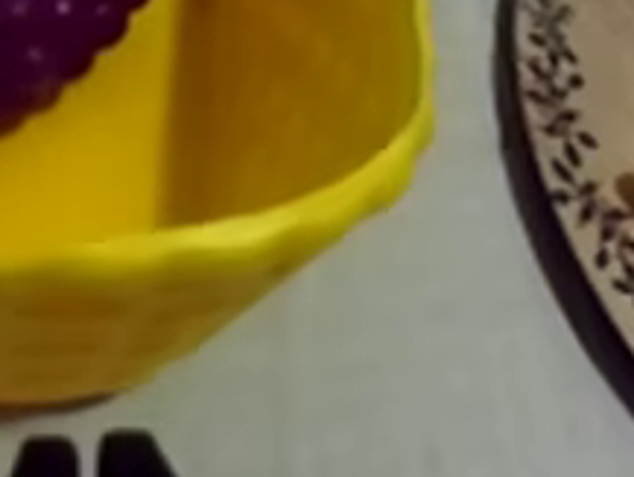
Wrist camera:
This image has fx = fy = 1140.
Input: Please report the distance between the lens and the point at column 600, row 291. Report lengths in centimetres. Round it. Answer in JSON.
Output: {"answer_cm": 35}
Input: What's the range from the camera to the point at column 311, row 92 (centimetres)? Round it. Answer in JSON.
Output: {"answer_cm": 30}
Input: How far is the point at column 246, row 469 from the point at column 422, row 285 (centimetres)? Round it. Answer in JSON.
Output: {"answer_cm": 8}
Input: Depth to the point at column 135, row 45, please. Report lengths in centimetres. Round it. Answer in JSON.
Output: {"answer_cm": 36}
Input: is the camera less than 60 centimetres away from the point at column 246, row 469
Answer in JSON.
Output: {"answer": true}
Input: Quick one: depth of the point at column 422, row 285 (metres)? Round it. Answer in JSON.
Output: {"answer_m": 0.35}
